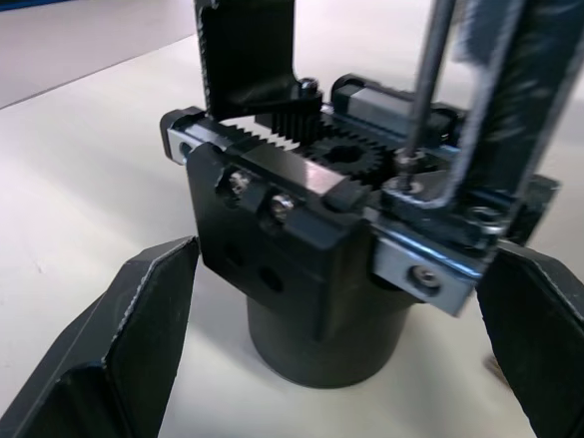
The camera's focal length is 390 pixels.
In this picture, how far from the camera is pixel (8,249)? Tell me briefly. 5.4 inches from the camera.
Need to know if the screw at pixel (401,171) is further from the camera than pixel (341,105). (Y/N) N
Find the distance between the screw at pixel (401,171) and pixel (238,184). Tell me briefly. About 1.2 inches apart.
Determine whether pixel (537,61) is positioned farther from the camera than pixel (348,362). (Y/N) N
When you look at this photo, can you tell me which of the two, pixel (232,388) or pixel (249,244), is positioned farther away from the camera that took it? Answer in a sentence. Pixel (232,388), it's more distant.
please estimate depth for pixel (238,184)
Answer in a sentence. I'd say 2.9 inches.
